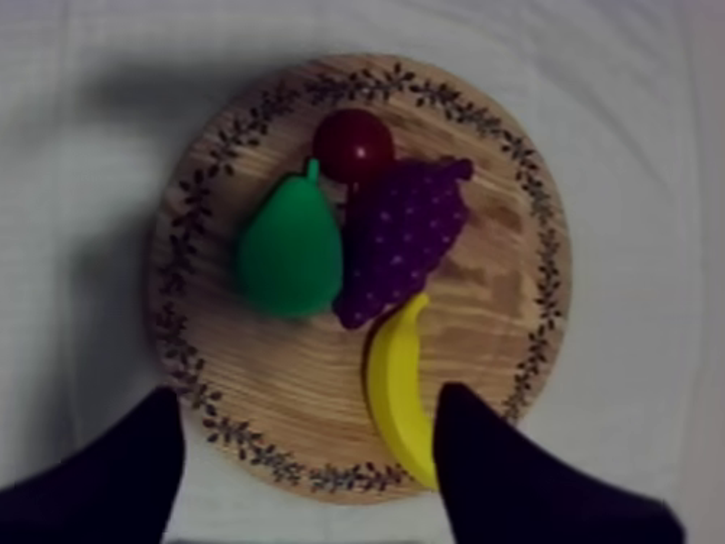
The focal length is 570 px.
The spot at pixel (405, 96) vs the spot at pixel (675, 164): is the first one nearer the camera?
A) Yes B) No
A

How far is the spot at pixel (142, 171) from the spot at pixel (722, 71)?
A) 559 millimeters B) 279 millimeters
A

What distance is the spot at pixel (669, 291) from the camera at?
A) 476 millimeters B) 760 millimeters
A

